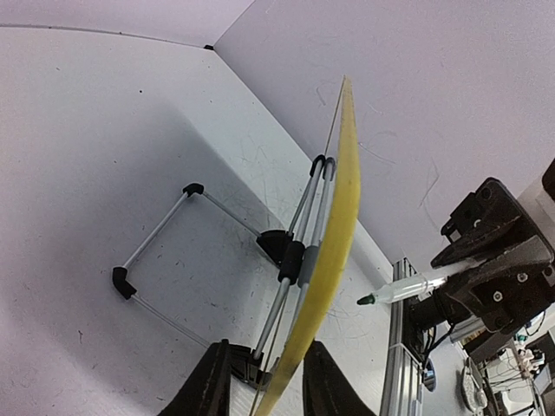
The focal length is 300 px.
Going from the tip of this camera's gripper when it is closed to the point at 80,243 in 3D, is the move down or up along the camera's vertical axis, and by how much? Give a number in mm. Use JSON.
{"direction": "up", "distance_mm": 20}

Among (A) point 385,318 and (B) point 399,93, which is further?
(B) point 399,93

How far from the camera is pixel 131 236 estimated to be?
236 mm

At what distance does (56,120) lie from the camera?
0.23m

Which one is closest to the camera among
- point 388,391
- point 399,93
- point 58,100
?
point 58,100

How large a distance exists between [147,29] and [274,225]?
0.46 meters

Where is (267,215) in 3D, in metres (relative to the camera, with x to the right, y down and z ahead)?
(-0.003, 0.018, 0.407)

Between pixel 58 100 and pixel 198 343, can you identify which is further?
pixel 58 100

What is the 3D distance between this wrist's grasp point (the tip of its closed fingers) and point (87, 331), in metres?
0.15

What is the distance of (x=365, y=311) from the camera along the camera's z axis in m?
0.45

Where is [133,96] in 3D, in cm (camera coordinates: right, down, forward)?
(-17.9, -14.0, 34.5)

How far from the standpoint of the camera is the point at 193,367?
20.4 cm

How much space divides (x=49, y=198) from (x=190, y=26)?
0.55 metres

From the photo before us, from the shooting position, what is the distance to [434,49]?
523mm

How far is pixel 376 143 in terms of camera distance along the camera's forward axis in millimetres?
636

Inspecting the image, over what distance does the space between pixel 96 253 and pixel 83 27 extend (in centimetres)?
41.5

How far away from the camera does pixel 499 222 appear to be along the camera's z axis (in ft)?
0.44

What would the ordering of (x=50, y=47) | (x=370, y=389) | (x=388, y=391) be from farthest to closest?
(x=388, y=391)
(x=370, y=389)
(x=50, y=47)

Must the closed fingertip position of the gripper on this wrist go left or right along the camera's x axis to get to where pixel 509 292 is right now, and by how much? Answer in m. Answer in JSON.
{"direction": "right", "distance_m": 0.150}

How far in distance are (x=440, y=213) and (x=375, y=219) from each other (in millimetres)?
164

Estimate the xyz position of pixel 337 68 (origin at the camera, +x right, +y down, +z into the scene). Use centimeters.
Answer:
(15.5, -30.6, 61.8)

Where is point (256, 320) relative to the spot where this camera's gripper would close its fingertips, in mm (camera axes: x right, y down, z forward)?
(-14, 66, 187)

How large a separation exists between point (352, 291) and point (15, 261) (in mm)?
448

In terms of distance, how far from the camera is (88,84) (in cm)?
29.3

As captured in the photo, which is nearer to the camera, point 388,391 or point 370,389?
point 370,389

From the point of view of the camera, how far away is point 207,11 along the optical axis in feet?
1.85

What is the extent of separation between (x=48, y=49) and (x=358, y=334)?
57.8 centimetres
